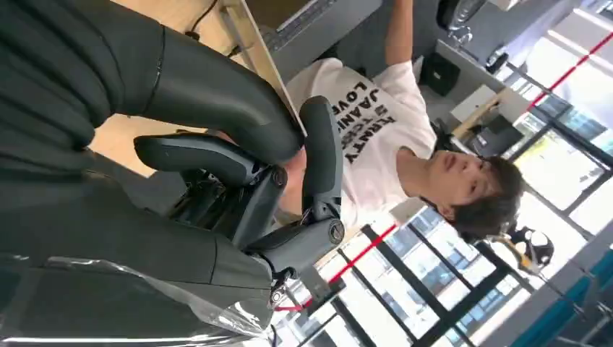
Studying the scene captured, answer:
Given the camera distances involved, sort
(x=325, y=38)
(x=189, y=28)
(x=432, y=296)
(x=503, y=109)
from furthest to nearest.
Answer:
(x=432, y=296), (x=503, y=109), (x=325, y=38), (x=189, y=28)

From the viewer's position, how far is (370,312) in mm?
4926

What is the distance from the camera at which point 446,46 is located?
2733 millimetres

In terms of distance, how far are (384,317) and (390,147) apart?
4.665 m

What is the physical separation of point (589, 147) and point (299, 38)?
235.25 inches

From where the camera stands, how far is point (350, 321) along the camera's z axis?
499.2 cm

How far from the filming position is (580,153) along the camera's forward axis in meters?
4.821

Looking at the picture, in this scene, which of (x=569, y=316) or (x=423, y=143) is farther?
(x=569, y=316)

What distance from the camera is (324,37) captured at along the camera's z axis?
721 millimetres

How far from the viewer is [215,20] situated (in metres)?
0.522

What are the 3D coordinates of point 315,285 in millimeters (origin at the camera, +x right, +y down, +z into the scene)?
(83, 1137, 3245)

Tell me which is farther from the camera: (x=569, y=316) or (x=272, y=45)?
(x=569, y=316)

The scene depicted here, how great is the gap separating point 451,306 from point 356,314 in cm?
143.9

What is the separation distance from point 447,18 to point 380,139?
0.739 meters

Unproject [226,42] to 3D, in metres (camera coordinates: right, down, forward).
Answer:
(-0.147, -0.243, 0.568)

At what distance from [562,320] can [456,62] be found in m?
2.922

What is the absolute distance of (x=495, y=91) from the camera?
2.560 meters

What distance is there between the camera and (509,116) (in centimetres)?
266.3

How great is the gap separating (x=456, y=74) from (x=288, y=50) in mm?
2562

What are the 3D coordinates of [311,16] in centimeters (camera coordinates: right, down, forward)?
(0.9, -33.1, 64.7)

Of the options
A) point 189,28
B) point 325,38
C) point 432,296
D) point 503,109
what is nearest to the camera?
point 189,28

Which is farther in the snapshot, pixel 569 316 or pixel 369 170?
pixel 569 316

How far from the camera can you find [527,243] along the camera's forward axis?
1.736 meters
